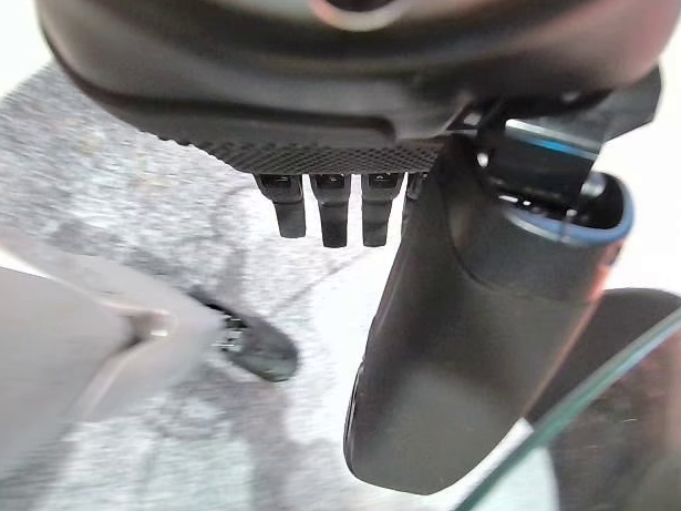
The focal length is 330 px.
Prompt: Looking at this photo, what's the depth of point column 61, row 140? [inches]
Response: approximately 17.7 inches

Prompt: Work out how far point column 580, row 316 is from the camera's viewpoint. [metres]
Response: approximately 0.051 metres

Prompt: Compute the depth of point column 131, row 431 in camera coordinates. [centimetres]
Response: approximately 42.1 centimetres

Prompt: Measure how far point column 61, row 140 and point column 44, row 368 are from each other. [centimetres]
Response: approximately 45.5 centimetres

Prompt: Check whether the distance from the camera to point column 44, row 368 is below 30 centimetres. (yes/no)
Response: yes

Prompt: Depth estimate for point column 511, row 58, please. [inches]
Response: approximately 1.6 inches

